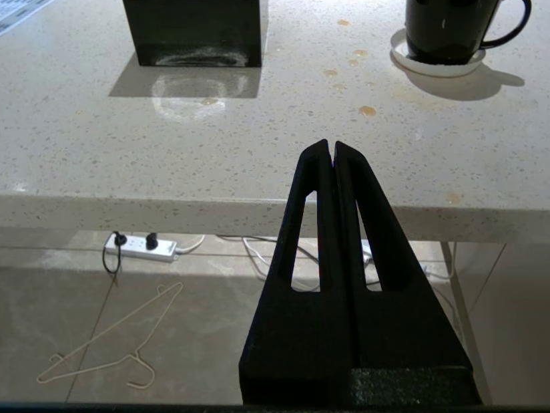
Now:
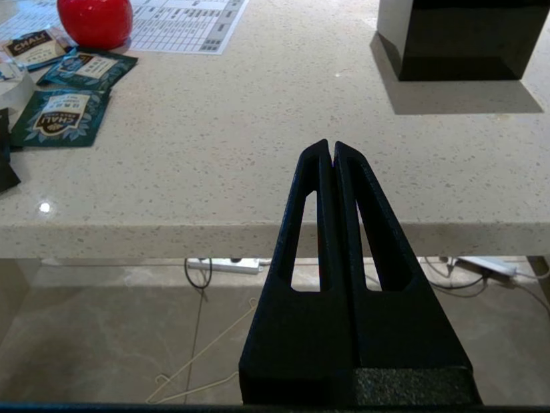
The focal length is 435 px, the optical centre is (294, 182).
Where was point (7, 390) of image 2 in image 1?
out of view
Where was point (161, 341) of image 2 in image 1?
[65, 321]
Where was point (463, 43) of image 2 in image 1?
[186, 29]
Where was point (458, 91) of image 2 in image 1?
[190, 76]
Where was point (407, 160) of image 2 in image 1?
[77, 139]
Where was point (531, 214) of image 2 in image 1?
[146, 191]
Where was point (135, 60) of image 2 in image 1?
out of view
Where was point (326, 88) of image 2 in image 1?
[66, 71]
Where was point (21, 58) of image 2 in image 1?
out of view
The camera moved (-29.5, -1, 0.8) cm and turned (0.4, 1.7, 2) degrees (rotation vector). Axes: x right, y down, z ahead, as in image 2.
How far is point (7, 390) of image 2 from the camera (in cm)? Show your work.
In image 1: out of view, so can't triangulate
Depth by eye ≈ 106.3 cm
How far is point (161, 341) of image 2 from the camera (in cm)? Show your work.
In image 1: (65, 321)
Lens distortion: small
With the camera's turn undone = (65, 321) rotated by (-0.4, -1.7, -2) degrees = (53, 335)
Disparity in x = 53 - 161 = -108 px
Pixels from centre = 53 - 294 = -241 px
Depth = (focal length * move right - pixels from centre * move ahead) / disparity = (435 * (-29.5) - (-241) * 0.8) / (-108) = (-12832.5 - (-192.8)) / (-108) = -12639.7 / (-108) = 117.0 cm
